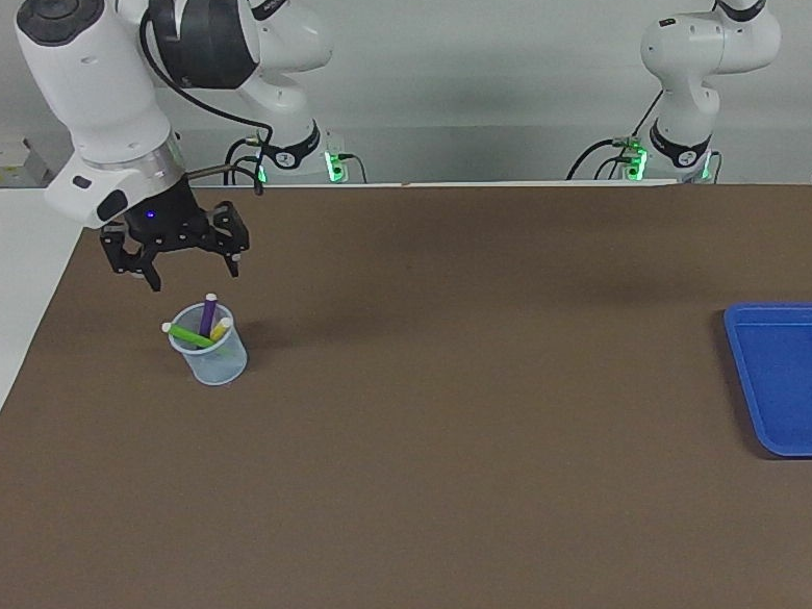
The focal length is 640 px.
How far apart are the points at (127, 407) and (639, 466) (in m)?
0.768
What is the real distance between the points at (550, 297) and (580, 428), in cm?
24.6
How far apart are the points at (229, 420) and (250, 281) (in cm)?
26.3
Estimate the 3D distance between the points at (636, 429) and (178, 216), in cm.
67.6
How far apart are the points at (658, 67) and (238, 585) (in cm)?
105.8
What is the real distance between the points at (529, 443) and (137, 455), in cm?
56.5
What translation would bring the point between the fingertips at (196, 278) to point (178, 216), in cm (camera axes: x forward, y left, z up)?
-11.7, -3.6, 6.0
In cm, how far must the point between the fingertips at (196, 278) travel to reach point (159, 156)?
21.0
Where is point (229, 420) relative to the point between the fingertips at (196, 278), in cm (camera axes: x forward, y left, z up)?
15.9, 2.4, -20.3
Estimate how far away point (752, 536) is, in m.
0.865
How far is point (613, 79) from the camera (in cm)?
178.0
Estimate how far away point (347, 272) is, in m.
1.119
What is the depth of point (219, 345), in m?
0.935
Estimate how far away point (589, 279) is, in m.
1.118
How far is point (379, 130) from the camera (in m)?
1.902
